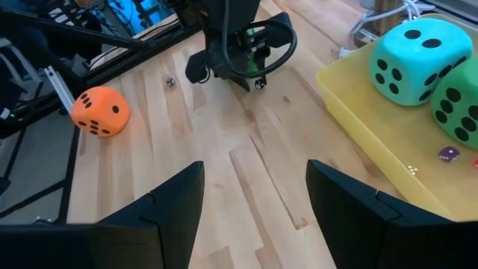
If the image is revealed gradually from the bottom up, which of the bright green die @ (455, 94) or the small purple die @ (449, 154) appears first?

the small purple die

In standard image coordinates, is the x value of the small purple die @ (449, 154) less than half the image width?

no

